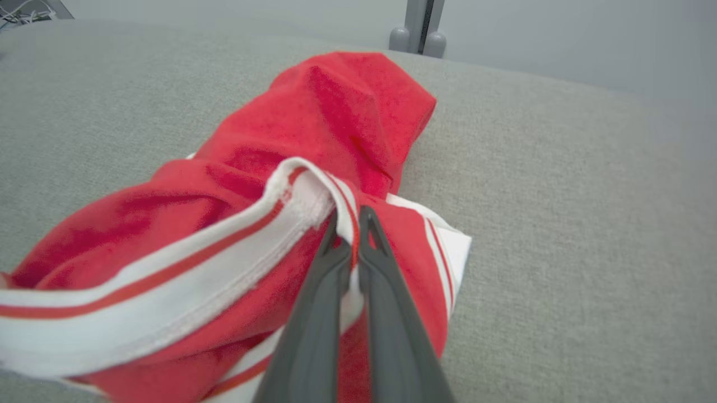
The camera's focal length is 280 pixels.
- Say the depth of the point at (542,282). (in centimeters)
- It's roughly 15.5 centimeters from the lens.
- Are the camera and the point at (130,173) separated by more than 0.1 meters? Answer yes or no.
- yes
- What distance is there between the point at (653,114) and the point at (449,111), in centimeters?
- It's about 20.1 centimeters.
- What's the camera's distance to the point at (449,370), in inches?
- The point at (449,370) sits about 5.3 inches away.
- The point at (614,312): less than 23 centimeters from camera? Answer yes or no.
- yes
